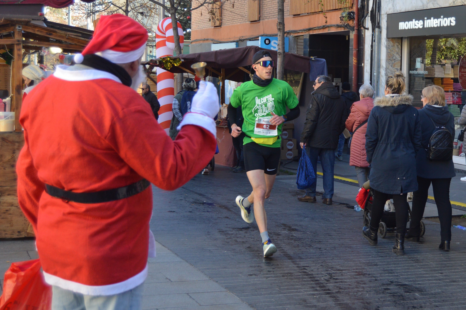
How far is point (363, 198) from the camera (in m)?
6.199
